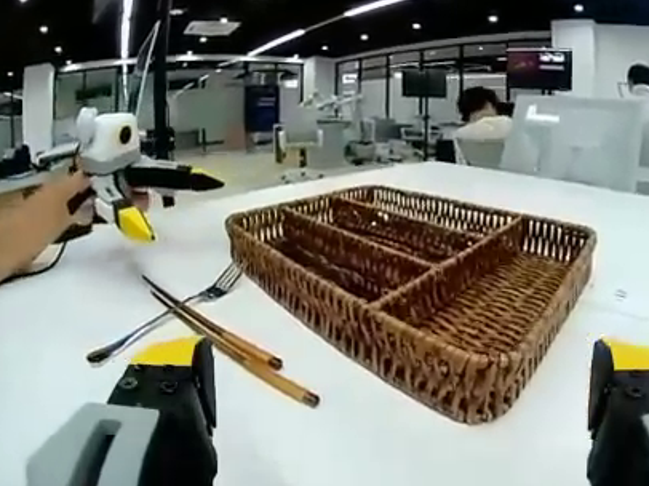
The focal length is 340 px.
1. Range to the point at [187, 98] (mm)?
approx. 5166 millimeters
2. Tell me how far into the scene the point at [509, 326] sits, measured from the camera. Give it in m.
approx. 0.232 meters
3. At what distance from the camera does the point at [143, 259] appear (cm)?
approx. 42.1 centimeters
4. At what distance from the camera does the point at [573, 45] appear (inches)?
approx. 126.6 inches
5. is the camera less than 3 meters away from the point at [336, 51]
no
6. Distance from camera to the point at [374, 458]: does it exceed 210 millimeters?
no
